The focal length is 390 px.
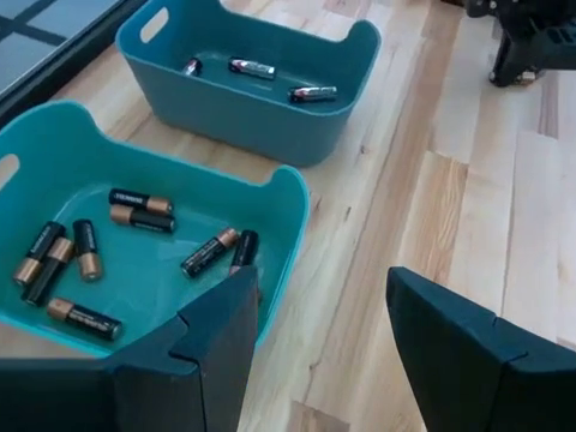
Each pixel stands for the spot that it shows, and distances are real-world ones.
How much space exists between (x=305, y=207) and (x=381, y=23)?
0.378 meters

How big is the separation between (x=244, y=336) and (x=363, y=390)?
204mm

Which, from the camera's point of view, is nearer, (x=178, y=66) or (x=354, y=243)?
(x=354, y=243)

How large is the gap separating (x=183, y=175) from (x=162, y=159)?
0.019 metres

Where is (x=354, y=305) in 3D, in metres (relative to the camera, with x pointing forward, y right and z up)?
(0.292, 0.050, -0.067)

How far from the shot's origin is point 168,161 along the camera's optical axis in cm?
28.9

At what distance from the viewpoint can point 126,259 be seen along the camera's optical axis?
0.291 meters

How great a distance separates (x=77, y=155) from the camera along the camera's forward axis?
0.978 feet

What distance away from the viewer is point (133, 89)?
39.6 centimetres

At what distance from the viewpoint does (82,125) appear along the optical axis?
28.4cm

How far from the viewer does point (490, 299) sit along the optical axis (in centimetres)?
30.4

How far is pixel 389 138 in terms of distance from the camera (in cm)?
39.1

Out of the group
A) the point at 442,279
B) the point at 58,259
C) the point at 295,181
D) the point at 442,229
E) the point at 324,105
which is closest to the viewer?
the point at 295,181

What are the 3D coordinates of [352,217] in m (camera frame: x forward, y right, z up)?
(0.335, 0.055, -0.002)

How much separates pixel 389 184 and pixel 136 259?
227 mm

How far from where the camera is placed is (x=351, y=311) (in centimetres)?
28.9

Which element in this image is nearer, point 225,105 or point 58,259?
point 58,259

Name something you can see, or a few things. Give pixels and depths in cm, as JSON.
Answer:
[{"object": "darker teal bin", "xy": [353, 54], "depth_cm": 37.8}]
